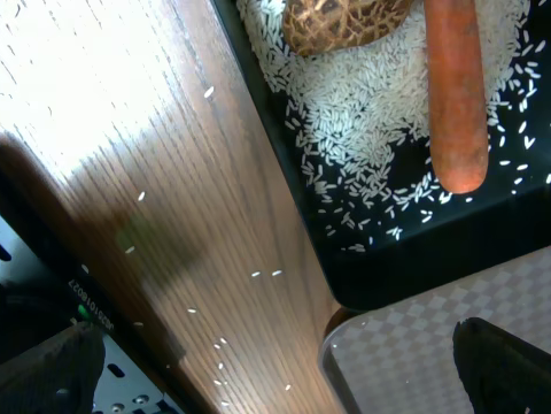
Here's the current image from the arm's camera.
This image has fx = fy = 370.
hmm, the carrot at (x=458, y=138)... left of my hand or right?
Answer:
right
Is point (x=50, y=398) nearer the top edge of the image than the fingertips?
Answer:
no
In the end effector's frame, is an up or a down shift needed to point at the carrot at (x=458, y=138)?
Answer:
up
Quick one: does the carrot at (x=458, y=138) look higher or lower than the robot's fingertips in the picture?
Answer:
higher
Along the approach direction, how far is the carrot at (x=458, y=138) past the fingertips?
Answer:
roughly 114 mm
